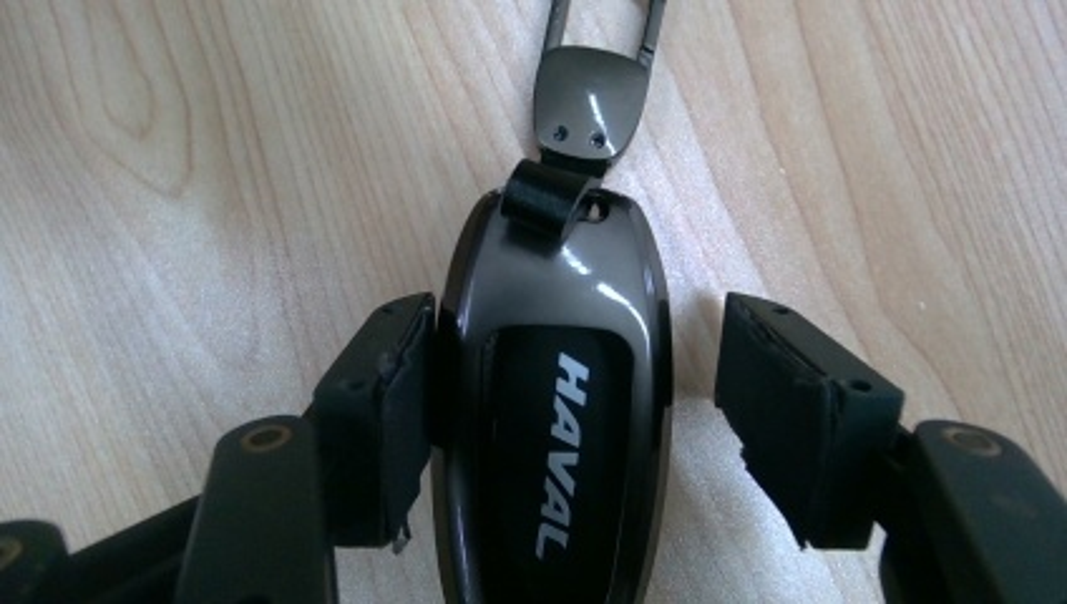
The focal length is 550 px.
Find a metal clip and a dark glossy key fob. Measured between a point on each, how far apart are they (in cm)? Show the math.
Metal clip: at (590, 89), depth ≈ 9.9 cm
Dark glossy key fob: at (554, 328), depth ≈ 7.8 cm
Difference in the image plane ≈ 4.3 cm
Depth difference = 9.9 - 7.8 = 2.1 cm
Distance = sqrt(difference in the image plane^2 + depth difference^2) = sqrt(4.3^2 + 2.1^2) = 4.8 cm
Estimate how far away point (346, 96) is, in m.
0.108
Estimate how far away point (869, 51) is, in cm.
11.0
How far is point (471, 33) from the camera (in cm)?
10.8
